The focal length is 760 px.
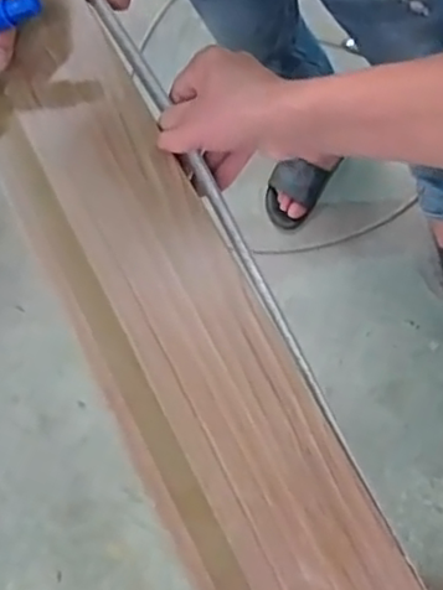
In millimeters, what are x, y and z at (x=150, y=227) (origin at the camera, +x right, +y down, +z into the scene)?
(-48, -46, 522)

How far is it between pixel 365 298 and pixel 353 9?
632mm

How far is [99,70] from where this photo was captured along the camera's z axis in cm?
56.7

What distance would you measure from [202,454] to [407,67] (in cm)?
25.7

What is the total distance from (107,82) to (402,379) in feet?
3.078

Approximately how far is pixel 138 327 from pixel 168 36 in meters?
1.299

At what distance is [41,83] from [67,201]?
105 millimetres

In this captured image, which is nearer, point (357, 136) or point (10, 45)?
point (357, 136)

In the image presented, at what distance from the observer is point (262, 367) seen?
1.570 feet

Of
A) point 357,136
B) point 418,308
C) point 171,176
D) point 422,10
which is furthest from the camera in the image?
point 418,308

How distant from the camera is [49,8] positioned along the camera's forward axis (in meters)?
0.583

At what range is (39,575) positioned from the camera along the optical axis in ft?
4.652

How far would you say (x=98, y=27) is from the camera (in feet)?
1.915

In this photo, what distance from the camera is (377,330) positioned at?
4.590 ft

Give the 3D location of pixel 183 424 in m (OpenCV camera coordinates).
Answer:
(-0.024, 0.082, 0.478)

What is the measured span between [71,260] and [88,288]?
0.025 meters

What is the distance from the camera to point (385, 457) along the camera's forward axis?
4.363 ft

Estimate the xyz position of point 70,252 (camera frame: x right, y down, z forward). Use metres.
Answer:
(-0.105, -0.030, 0.530)

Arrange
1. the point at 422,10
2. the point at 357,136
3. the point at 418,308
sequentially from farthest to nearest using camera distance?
the point at 418,308 → the point at 422,10 → the point at 357,136

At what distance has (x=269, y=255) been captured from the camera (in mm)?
1454

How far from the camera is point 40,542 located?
143.0 centimetres

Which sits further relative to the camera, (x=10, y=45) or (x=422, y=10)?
(x=422, y=10)
